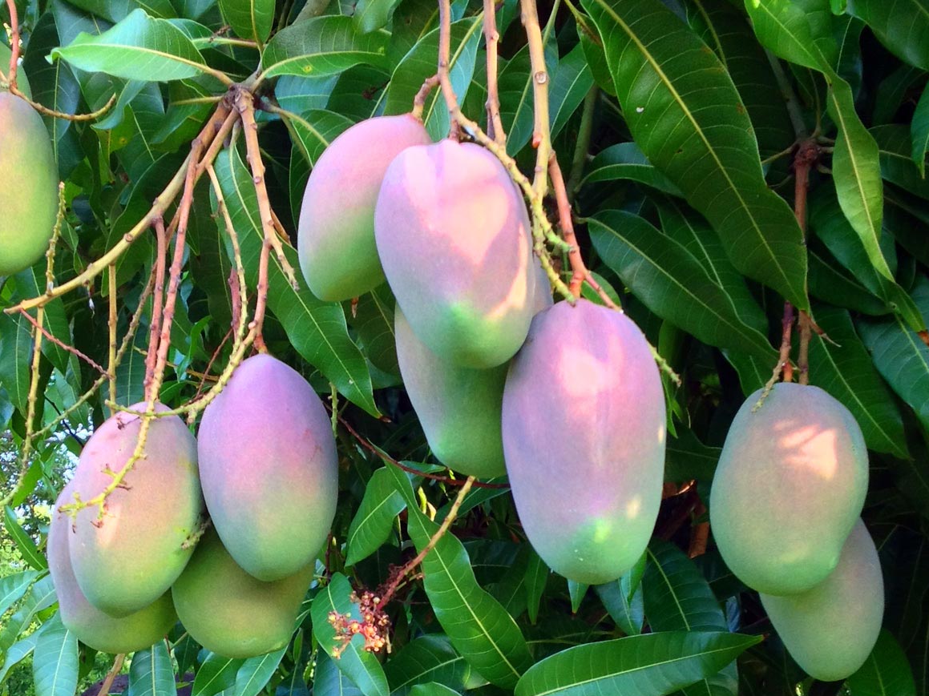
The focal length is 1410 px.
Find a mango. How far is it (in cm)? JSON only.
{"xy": [585, 439], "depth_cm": 60.1}
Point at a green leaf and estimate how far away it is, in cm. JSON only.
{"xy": [292, 303], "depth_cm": 82.0}
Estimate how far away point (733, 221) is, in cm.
77.5
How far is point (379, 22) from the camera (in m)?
0.850
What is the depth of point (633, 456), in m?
0.611
